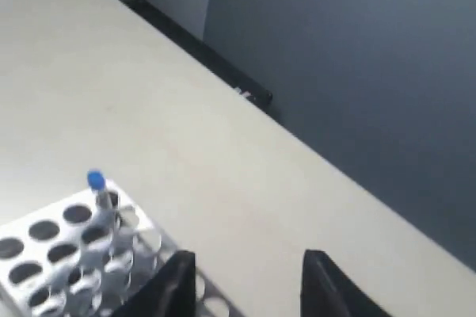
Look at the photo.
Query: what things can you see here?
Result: a tube rack, a blue-capped vial, gripper fingers, a pale tabletop
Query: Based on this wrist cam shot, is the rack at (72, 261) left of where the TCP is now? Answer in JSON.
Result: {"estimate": true}
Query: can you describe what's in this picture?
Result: two dark gripper fingers are over a pale table, with a rack full of round holes at the lower left holding a small blue-topped vial.
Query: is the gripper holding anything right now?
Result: no, the gripper's fingers are open with nothing between them.
